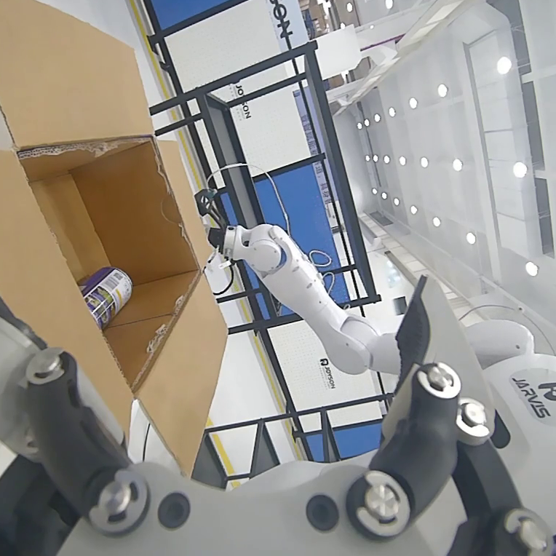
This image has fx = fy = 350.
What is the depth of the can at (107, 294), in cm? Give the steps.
True span: about 6.1 cm
Opposite edges: (89, 277), (121, 308)
Span in the image = sqrt((121 - 89)^2 + (308 - 277)^2) = 45 px
Distance = focal length * true span / span in the image = 350 * 6.1 / 45 = 47.4 cm
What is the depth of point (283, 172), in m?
3.177
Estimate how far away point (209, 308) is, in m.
0.573
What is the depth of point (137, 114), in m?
0.477
